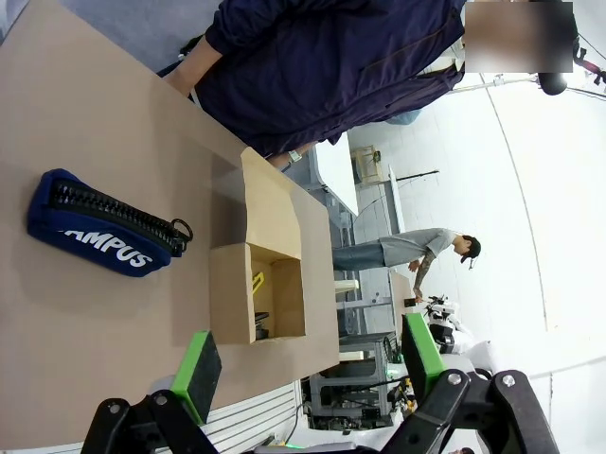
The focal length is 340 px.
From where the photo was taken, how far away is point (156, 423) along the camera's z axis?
86 mm

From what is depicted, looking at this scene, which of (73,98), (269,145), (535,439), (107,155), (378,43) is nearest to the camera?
(535,439)

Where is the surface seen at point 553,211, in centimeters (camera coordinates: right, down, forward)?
(299.6, -24.8, 334.8)

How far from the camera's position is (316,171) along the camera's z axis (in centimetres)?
133.7

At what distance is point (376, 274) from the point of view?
4.083 m

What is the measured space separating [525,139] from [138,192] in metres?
4.613

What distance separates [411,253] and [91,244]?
2.627 metres

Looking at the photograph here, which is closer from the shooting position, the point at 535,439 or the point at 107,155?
the point at 535,439

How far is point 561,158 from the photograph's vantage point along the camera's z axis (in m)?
3.396

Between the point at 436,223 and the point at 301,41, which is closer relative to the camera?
the point at 301,41

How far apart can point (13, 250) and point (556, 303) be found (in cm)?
435.8

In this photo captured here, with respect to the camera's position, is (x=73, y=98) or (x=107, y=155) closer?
(x=73, y=98)

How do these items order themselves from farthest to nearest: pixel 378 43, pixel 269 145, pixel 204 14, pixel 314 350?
pixel 204 14
pixel 314 350
pixel 269 145
pixel 378 43

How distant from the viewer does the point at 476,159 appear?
3.977 m

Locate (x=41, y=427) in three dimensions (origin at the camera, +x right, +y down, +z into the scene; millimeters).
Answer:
(-302, 226, 261)

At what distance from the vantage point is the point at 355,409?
2.488 meters

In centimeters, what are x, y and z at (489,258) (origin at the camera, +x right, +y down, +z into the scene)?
(218.6, 31.4, 364.0)

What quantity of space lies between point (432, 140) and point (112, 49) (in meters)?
4.489

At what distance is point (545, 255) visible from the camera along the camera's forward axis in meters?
3.299

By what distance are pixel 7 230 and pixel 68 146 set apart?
14.9 cm

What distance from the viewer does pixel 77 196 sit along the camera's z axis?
329 millimetres

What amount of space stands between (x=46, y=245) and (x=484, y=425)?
445mm

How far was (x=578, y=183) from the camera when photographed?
3229mm
